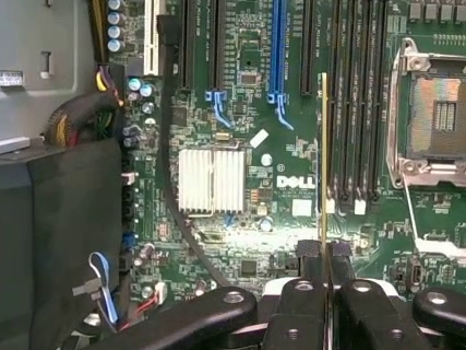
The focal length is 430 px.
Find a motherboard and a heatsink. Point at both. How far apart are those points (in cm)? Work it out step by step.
Motherboard: at (359, 6), depth ≈ 28.6 cm
Heatsink: at (212, 173), depth ≈ 29.2 cm
Offset in the image plane ≈ 14.9 cm
Depth offset = 29.2 − 28.6 = 0.6 cm
Distance = √(offset in the image plane² + depth offset²) = √(14.9² + 0.6²) = 14.9 cm
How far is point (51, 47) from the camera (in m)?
0.24
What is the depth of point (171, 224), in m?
0.30
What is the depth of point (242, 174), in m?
0.29
